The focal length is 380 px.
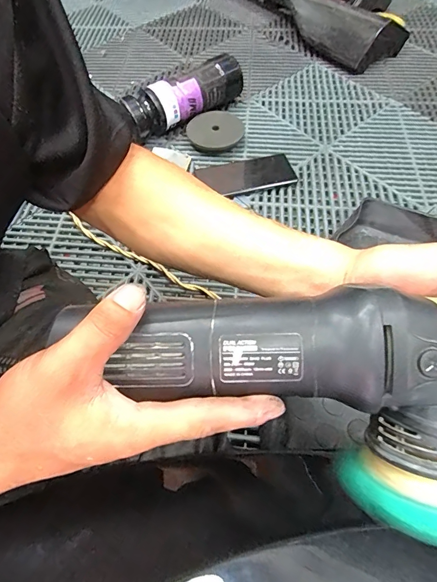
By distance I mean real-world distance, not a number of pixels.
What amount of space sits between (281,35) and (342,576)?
982mm

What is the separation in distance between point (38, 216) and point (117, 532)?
49.0 cm

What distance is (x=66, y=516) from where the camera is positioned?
0.796ft

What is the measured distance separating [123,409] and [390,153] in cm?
64.7

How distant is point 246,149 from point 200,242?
41.1cm

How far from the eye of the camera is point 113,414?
20.3 cm

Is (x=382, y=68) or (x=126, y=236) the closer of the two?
(x=126, y=236)

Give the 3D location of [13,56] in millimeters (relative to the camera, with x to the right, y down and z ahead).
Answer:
(-113, -130, 195)

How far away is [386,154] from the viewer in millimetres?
661

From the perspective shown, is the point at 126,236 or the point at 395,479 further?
the point at 126,236

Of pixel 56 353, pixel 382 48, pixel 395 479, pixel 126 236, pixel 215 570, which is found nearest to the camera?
pixel 56 353

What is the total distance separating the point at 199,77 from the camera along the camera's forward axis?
25.83 inches

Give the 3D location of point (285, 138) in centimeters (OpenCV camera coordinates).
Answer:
(12.0, -28.1, 68.8)

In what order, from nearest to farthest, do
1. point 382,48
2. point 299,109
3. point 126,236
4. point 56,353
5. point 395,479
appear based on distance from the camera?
point 56,353, point 395,479, point 126,236, point 299,109, point 382,48

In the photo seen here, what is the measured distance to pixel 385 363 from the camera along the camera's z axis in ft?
0.748

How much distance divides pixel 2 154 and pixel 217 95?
0.540m

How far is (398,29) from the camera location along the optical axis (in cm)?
80.0

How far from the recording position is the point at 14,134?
0.718 ft

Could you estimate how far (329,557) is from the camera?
0.721 feet

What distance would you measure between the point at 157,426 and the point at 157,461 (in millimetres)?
88

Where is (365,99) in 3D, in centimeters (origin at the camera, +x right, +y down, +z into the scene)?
(28.4, -37.5, 73.7)

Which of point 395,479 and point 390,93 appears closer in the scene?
point 395,479

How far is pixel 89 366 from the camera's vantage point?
19.3cm
